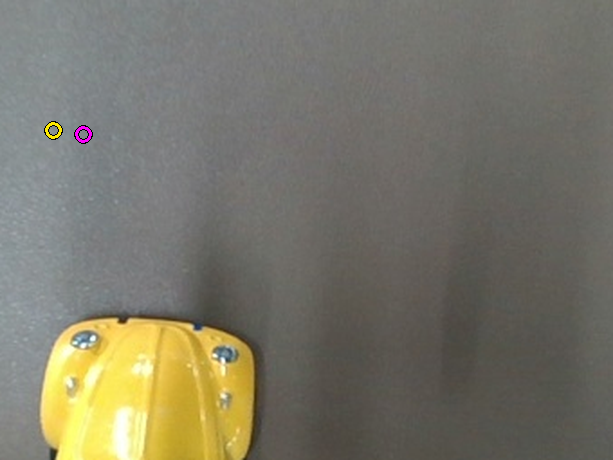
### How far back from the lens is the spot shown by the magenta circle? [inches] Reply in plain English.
Depth: 6.7 inches.

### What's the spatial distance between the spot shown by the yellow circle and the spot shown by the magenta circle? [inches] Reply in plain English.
Approximately 0.3 inches.

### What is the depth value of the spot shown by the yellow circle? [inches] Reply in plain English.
Depth: 6.7 inches.

